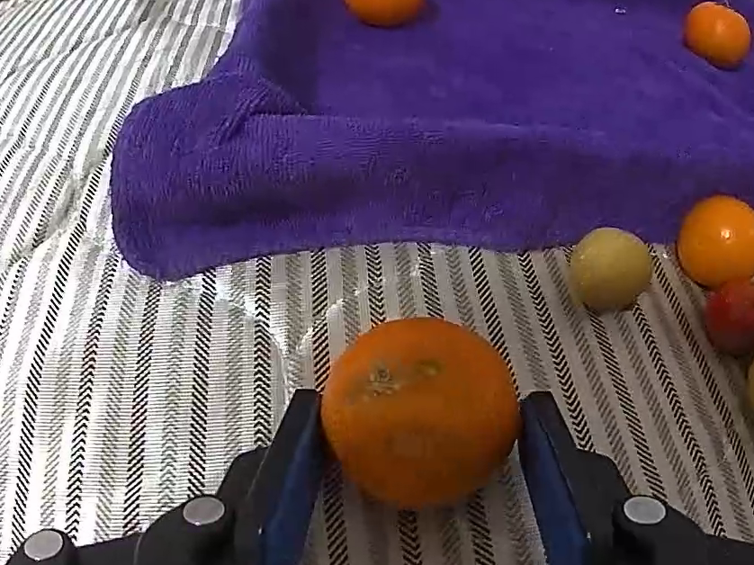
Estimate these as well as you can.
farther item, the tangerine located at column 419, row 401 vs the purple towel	The purple towel
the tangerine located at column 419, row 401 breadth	1.5 inches
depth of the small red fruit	5.7 inches
